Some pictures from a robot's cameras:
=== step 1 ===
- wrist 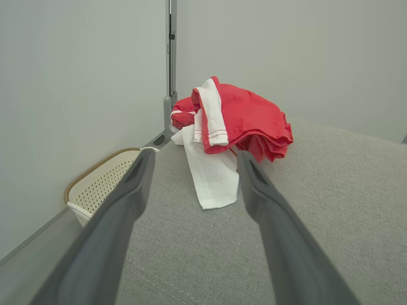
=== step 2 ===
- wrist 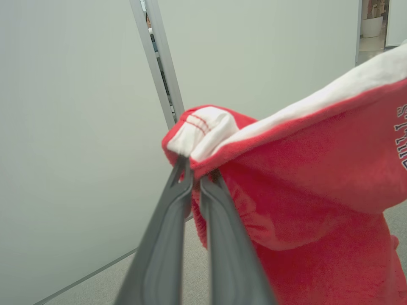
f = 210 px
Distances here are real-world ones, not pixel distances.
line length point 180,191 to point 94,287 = 47.0 cm.
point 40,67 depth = 49.4 cm.
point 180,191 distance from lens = 7.7 cm.
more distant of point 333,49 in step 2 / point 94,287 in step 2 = Point 333,49 in step 2.
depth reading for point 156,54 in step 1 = 75.8 cm.
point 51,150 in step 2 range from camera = 57.1 cm.
